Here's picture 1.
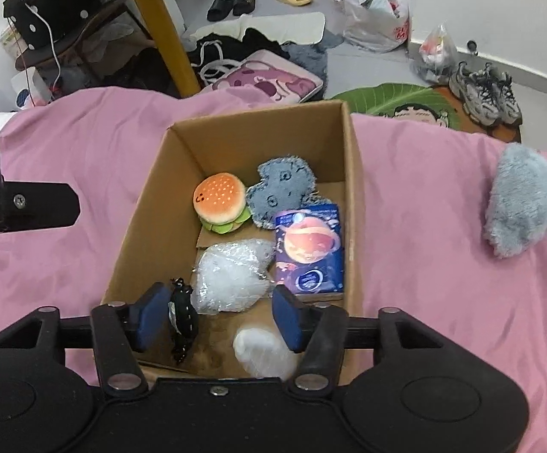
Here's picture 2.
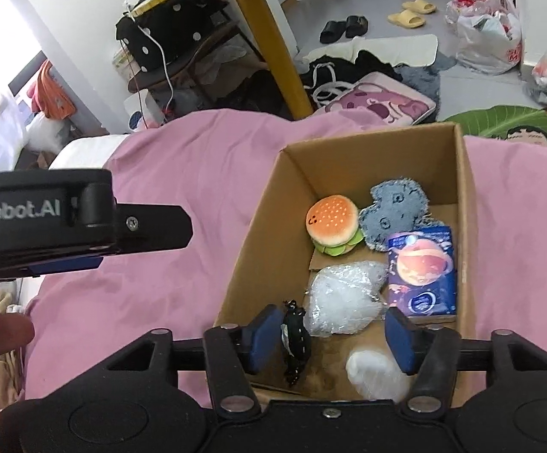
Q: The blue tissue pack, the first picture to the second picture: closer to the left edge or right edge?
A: right edge
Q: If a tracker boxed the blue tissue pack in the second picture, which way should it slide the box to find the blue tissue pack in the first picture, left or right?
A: left
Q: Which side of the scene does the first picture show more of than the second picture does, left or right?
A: right
